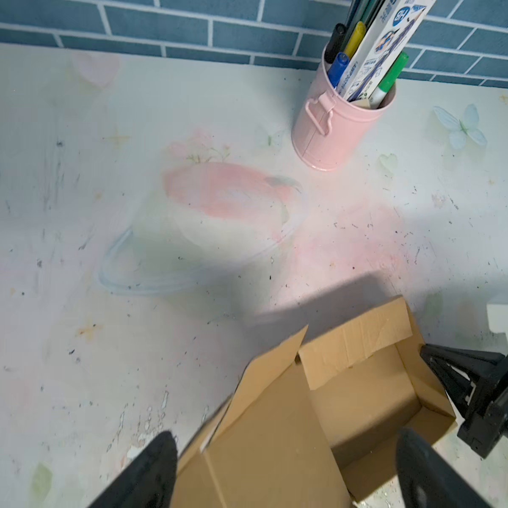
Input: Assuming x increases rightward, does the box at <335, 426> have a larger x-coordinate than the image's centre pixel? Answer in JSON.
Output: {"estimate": "yes"}
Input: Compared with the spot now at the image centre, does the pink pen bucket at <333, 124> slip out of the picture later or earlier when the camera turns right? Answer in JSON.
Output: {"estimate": "later"}
